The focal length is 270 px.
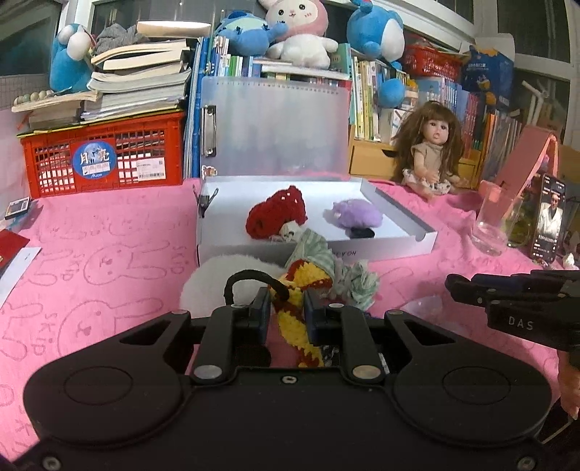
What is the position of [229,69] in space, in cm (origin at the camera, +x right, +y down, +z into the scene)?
(-11.8, -31.7, 46.7)

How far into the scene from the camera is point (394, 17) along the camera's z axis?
1.786 feet

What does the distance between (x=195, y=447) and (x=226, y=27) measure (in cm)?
68.6

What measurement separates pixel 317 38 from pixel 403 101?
0.28m

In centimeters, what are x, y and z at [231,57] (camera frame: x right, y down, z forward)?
(-11.6, -34.4, 46.0)

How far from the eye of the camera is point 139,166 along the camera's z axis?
1.526ft

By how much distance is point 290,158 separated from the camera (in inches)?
22.15

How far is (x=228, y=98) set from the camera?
0.47 meters

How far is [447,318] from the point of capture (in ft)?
0.76

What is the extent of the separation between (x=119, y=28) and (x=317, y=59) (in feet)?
1.48

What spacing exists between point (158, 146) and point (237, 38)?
0.29 m

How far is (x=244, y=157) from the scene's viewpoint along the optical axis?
0.53 m

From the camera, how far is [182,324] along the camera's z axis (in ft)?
0.27

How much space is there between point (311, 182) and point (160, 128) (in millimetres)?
308

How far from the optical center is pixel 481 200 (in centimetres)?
59.4

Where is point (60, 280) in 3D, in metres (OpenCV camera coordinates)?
(-0.252, 0.059, 0.215)

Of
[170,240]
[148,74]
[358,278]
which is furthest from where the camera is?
[148,74]

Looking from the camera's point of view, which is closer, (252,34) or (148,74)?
(148,74)

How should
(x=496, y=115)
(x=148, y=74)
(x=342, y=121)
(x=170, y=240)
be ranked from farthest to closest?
(x=496, y=115) > (x=342, y=121) > (x=148, y=74) > (x=170, y=240)

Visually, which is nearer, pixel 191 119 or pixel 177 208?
pixel 177 208

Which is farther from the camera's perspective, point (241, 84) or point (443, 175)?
point (443, 175)

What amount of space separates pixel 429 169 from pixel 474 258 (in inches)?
12.33

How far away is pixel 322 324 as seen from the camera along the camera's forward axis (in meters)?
0.10
